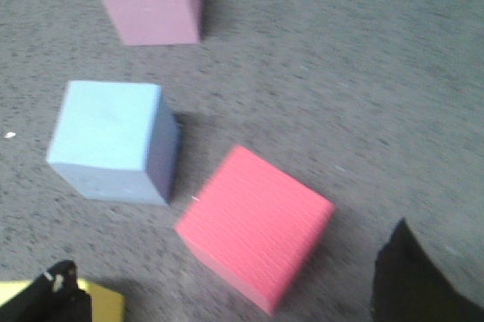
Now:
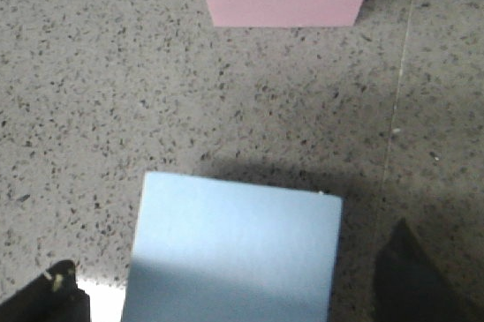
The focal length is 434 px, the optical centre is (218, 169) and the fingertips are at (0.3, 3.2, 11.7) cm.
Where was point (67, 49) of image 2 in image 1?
[41, 59]
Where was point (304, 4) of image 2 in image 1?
[166, 28]
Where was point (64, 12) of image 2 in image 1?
[41, 42]
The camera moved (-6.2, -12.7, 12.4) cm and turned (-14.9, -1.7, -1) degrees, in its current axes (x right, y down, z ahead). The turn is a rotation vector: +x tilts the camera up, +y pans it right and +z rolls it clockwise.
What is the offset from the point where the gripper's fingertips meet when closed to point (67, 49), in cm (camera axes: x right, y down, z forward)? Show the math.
Same point in image 1: (41, 59)
Lens distortion: small
With the camera's turn undone = (41, 59) rotated by (14.9, 1.7, 1) degrees = (41, -74)
Shift in y = -74 − 49 = -123 px
Pixels from centre = -74 − 169 = -243 px
Depth = (focal length × move down − pixels from centre × move ahead) ÷ shift = (434 × (-12.7) − (-243) × 12.4) ÷ (-123) = (-5511.8 − (-3013.2)) ÷ (-123) = -2498.6 ÷ (-123) = 20.3 cm
Right of the camera = (x − centre x) × depth ÷ focal length = (67 − 218) × 20.3 ÷ 434 = -7.1 cm
Down from the camera = (y − centre y) × depth ÷ focal length = (49 − 169) × 20.3 ÷ 434 = -5.6 cm
From the fingertips = (right, down, depth) − fingertips = (-7.1, -5.6, 20.3) − (0.3, 3.2, 11.7) = (-7.4, -8.8, 8.6) cm
Between the fingers? no
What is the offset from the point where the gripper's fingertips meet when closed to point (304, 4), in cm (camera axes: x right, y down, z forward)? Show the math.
Same point in image 1: (166, 28)
Lens distortion: small
With the camera's turn undone = (166, 28) rotated by (14.9, 1.7, 1) degrees = (177, -112)
Shift in x = 177 − 304 = -127 px
Pixels from centre = 177 − 218 = -41 px
Depth = (focal length × move right − pixels from centre × move ahead) ÷ shift = (434 × (-6.2) − (-41) × 12.4) ÷ (-127) = (-2690.8 − (-508.4)) ÷ (-127) = -2182.4 ÷ (-127) = 17.2 cm
Right of the camera = (x − centre x) × depth ÷ focal length = (304 − 218) × 17.2 ÷ 434 = 3.4 cm
Down from the camera = (y − centre y) × depth ÷ focal length = (4 − 169) × 17.2 ÷ 434 = -6.5 cm
From the fingertips = (right, down, depth) − fingertips = (3.4, -6.5, 17.2) − (0.3, 3.2, 11.7) = (3.1, -9.7, 5.5) cm
Between the fingers? no
